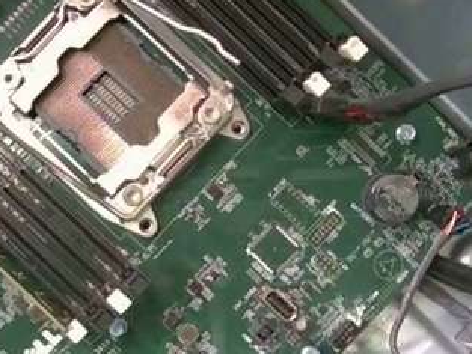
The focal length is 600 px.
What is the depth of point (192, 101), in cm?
24.2
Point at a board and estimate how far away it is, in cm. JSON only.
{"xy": [266, 214], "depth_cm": 24.9}
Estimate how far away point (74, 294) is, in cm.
24.4
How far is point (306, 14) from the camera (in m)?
0.24
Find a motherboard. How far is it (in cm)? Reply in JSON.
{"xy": [15, 214], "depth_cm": 24.8}
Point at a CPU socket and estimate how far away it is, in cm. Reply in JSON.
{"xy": [106, 94], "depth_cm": 24.7}
